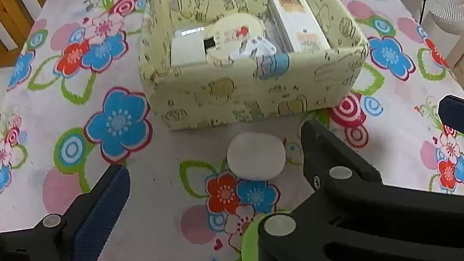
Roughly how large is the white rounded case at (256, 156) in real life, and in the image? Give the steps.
True span ≈ 5.6 cm
Opposite edges: (226, 155), (286, 158)
Span in pixels = √((286 − 226)² + (158 − 155)²) = 60 px
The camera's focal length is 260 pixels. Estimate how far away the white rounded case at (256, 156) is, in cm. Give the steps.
Depth = focal length × true span ÷ span in pixels = 260 × 5.6 ÷ 60 = 24.3 cm
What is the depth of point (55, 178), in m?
0.239
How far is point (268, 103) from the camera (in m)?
0.239
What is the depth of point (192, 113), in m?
0.237
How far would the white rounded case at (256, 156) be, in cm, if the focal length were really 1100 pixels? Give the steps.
Depth = focal length × true span ÷ span in pixels = 1100 × 5.6 ÷ 60 = 102.7 cm
